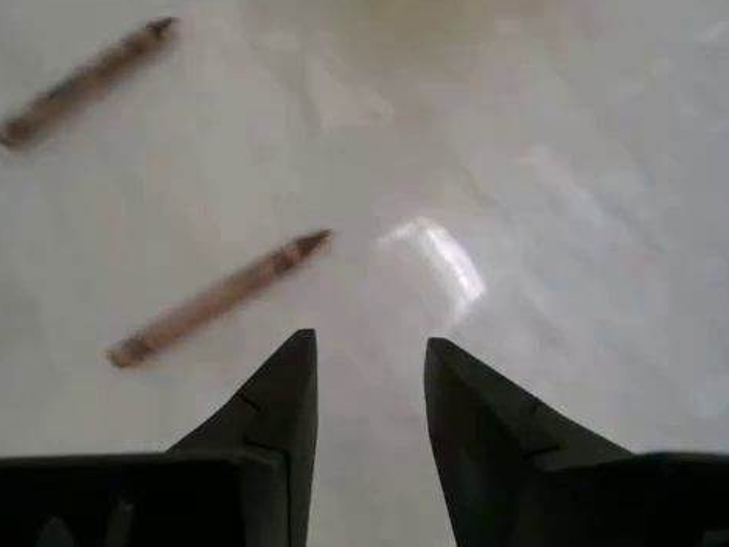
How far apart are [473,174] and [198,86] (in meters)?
0.121

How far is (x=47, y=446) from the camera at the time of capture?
17.0cm

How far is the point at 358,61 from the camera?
21.5 cm

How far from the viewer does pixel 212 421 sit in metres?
0.065

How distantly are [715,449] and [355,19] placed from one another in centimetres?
21.3

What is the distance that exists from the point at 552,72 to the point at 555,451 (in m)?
0.190

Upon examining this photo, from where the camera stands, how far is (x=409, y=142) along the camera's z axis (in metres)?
0.205

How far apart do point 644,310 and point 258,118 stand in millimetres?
164

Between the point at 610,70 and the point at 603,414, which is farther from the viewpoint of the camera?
the point at 610,70

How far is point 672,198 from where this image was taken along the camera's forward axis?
0.199 meters

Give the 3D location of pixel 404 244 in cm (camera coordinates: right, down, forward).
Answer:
(1.5, -1.1, 19.3)

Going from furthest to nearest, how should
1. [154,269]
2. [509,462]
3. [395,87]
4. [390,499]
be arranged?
[395,87] > [154,269] > [390,499] > [509,462]

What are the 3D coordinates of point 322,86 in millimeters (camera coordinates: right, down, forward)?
(-18, -79, 211)

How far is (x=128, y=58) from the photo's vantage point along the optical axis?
20.7cm

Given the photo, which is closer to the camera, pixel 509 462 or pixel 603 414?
pixel 509 462

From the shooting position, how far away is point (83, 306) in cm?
18.4

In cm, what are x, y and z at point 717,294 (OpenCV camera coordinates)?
(12.6, 0.8, 18.9)

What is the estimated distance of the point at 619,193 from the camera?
0.654 ft

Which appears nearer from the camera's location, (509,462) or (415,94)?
(509,462)

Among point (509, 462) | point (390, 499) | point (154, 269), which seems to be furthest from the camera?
point (154, 269)

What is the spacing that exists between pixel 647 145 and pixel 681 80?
35 mm

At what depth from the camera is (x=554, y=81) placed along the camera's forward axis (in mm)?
213

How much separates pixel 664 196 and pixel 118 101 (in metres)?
0.223
